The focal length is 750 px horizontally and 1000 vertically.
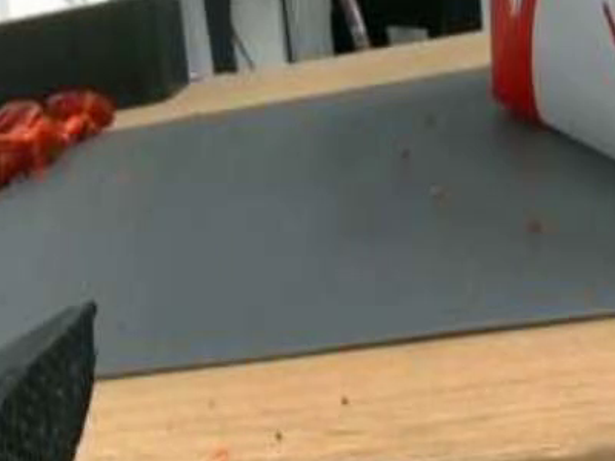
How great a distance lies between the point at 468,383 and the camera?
7.84 inches

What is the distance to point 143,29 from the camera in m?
0.737

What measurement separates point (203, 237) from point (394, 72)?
1.170 ft

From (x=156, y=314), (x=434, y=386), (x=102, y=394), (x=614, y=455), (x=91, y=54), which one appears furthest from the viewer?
(x=91, y=54)

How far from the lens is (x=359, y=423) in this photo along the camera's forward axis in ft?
0.633

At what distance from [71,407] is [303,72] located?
0.666 meters

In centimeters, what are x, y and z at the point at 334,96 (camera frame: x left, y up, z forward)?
(-2.2, 8.0, 60.4)

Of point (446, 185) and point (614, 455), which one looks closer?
point (614, 455)

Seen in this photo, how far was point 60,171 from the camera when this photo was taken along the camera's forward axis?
0.539m

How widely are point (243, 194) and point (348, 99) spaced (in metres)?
0.202

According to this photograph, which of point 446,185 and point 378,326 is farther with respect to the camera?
point 446,185

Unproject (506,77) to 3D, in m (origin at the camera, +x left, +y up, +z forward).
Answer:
(-0.114, 0.065, 0.425)

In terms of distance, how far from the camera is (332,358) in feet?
0.742

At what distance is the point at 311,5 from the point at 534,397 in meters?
2.204

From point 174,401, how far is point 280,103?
411 millimetres

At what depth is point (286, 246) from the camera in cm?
32.3

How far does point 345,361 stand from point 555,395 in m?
0.064

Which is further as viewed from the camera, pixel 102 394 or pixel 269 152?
pixel 269 152

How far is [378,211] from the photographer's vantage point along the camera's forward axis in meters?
0.342

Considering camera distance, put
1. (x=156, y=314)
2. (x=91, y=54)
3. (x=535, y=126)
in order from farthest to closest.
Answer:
(x=91, y=54) > (x=535, y=126) > (x=156, y=314)

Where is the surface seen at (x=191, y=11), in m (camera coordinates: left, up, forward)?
(0.217, 0.308, 1.441)

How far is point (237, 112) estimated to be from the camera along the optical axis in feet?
2.000

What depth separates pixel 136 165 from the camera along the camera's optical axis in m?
0.517
